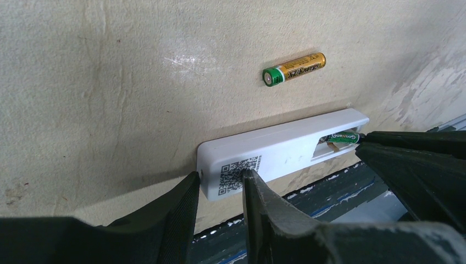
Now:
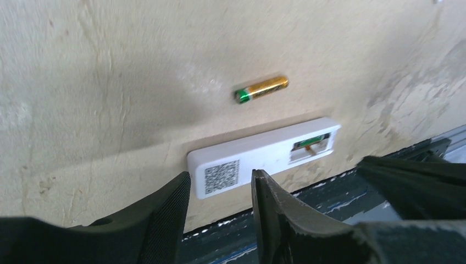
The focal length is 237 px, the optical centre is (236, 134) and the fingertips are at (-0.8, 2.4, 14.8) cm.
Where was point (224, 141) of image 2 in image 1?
[244, 132]
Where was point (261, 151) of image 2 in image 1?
[285, 146]
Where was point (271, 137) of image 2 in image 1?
[296, 128]
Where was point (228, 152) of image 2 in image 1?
[249, 145]
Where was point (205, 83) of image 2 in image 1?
[230, 58]
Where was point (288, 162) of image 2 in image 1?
[311, 158]
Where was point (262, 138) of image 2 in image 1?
[287, 129]
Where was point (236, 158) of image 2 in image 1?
[257, 154]
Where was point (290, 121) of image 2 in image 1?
[317, 108]
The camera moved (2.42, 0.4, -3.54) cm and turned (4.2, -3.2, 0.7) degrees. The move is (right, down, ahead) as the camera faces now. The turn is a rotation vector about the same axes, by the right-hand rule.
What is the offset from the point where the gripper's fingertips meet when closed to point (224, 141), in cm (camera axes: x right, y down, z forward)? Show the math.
In image 1: (244, 132)
Lens distortion: small
Corrected for the turn = (244, 132) rotated by (-4.2, 3.2, -0.7) degrees = (257, 149)
Shift in x = 257 - 224 = 33 px
Pixels from centre = 257 - 236 = 21 px
Depth = (focal length · move right - pixels from centre · move ahead) / shift = (237 · 2.42 - 21 · (-3.54)) / 33 = (573.54 - (-74.34)) / 33 = 647.88 / 33 = 19.6 cm
Right of the camera = (x - centre x) · depth / focal length = (224 - 236) · 19.6 / 237 = -1.0 cm
Down from the camera = (y - centre y) · depth / focal length = (141 - 134) · 19.6 / 237 = 0.6 cm
Offset = (right, down, depth) - fingertips = (-1.0, 0.6, 19.6) - (-0.8, 2.4, 14.8) = (-0.2, -1.8, 4.8) cm
Between the fingers? no
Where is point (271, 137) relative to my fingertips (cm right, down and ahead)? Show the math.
In image 1: (296, 128)
Lens distortion: small
Corrected for the turn = (296, 128) rotated by (-4.2, 3.2, -0.7) degrees = (310, 145)
Shift in x = 310 - 271 = 39 px
Pixels from centre = 310 - 236 = 74 px
Depth = (focal length · move right - pixels from centre · move ahead) / shift = (237 · 2.42 - 74 · (-3.54)) / 39 = (573.54 - (-261.96)) / 39 = 835.5 / 39 = 21.4 cm
Right of the camera = (x - centre x) · depth / focal length = (271 - 236) · 21.4 / 237 = 3.2 cm
Down from the camera = (y - centre y) · depth / focal length = (137 - 134) · 21.4 / 237 = 0.3 cm
Offset = (right, down, depth) - fingertips = (3.2, 0.3, 21.4) - (-0.8, 2.4, 14.8) = (4.0, -2.1, 6.6) cm
Between the fingers? no
